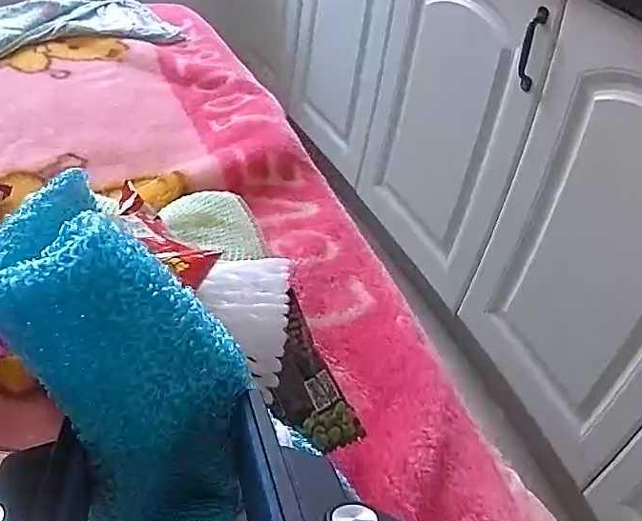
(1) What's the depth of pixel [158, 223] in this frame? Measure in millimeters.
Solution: 234 mm
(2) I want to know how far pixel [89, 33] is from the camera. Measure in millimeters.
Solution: 584 mm
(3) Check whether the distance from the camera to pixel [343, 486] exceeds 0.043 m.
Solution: yep
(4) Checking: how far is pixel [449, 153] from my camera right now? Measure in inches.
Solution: 39.3 in
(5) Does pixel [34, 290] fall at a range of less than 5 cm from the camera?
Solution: nope
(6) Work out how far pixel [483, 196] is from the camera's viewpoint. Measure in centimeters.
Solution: 93.9 cm
